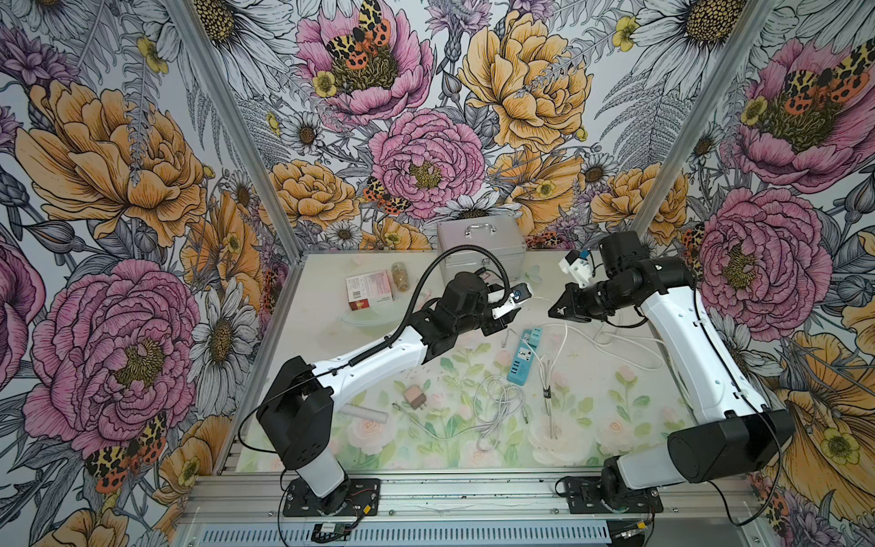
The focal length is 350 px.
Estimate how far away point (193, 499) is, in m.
0.770
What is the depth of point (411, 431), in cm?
84.8
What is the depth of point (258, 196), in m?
1.039
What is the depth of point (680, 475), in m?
0.473
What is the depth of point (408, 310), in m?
0.593
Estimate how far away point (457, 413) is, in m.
0.883
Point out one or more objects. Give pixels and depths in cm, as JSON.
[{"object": "teal power strip", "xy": [519, 374], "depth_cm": 91.8}, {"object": "white coiled usb cable", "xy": [494, 400], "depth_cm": 89.4}, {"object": "small amber bottle", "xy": [401, 277], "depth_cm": 113.4}, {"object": "aluminium rail frame", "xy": [199, 502], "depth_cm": 79.7}, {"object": "red white medicine box", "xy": [361, 289], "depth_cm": 108.1}]
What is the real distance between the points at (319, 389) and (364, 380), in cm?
6.7
